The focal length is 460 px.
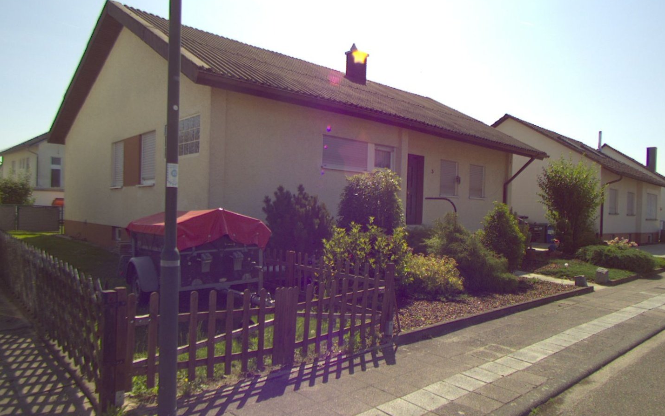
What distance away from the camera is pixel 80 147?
621 inches

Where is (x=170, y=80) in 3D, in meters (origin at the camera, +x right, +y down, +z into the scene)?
(-1.05, -0.79, 2.96)

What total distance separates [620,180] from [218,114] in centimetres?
2559

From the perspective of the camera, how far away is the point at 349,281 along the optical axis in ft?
19.8

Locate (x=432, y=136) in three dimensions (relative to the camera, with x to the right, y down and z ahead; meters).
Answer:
(3.17, -2.19, 14.91)

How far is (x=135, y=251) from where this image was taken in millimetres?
6437

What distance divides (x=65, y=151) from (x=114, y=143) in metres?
5.41

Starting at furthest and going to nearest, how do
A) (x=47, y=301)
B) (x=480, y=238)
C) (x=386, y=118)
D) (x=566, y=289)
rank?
1. (x=386, y=118)
2. (x=480, y=238)
3. (x=566, y=289)
4. (x=47, y=301)

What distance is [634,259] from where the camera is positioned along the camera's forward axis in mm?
12458

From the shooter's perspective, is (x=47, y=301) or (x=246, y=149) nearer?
(x=47, y=301)

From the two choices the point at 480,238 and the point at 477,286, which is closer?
the point at 477,286

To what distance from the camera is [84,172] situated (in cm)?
1531

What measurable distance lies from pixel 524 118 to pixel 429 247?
22.0 meters

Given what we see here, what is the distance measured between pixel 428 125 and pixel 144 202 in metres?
7.63

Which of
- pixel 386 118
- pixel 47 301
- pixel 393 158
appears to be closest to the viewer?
pixel 47 301

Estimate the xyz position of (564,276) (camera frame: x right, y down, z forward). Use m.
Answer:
(5.55, 1.59, 11.30)

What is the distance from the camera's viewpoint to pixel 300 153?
1055cm

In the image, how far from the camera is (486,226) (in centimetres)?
984

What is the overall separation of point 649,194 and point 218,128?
101 feet

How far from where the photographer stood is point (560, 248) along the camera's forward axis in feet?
45.2

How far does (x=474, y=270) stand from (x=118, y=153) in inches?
403

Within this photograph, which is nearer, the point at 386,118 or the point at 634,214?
the point at 386,118

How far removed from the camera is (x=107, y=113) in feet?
44.7
